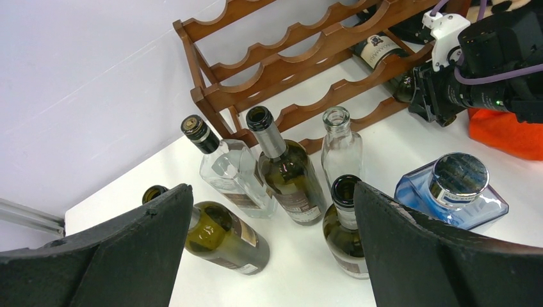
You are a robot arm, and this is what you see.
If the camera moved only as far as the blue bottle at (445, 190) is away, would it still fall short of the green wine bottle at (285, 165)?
Yes
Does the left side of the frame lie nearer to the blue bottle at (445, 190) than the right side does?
No
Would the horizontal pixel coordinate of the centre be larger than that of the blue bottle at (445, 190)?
No
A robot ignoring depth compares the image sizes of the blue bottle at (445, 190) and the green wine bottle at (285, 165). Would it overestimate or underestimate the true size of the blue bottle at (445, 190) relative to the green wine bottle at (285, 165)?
Overestimate
